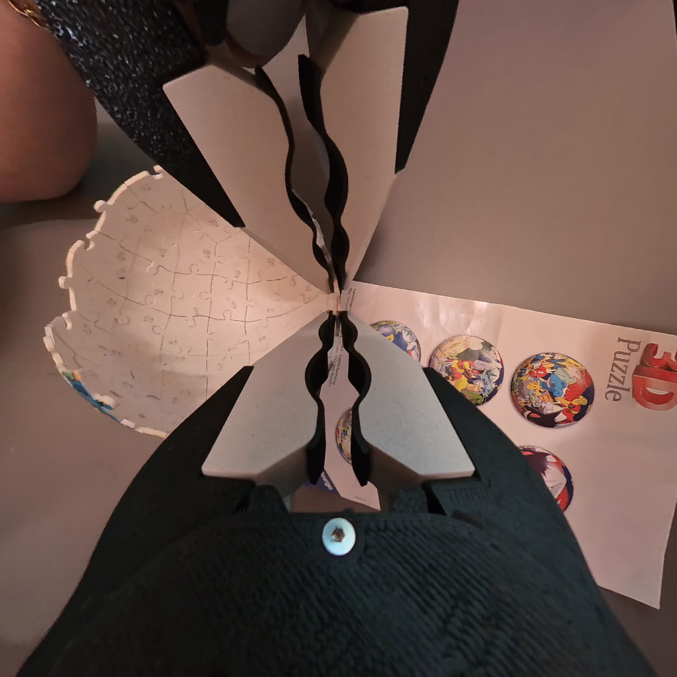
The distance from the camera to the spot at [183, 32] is 61 millimetres.
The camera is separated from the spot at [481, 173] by 186 millimetres.
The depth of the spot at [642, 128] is 168 millimetres.
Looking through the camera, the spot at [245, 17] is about 75 millimetres away.
